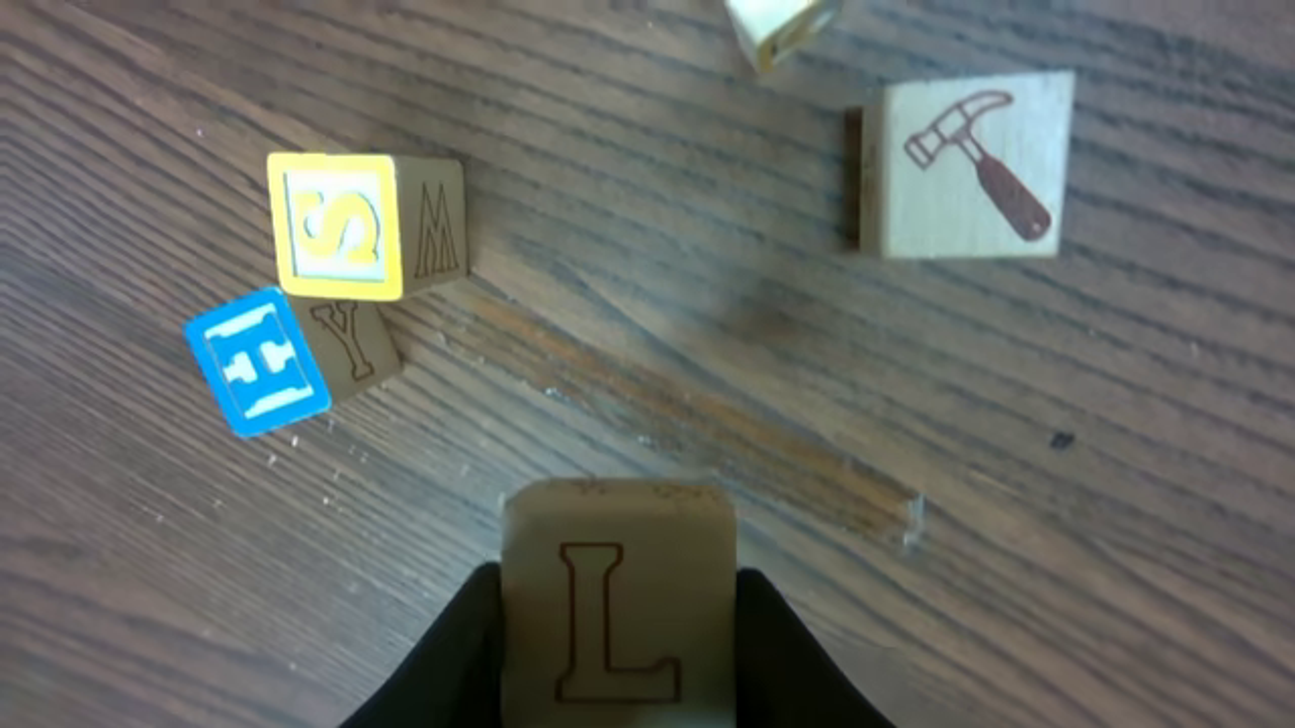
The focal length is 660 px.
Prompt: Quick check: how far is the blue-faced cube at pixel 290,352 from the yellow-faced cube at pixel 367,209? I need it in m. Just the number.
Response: 0.039

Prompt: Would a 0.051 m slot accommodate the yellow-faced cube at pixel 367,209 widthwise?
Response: Yes.

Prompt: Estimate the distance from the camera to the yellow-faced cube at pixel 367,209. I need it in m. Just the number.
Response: 0.136

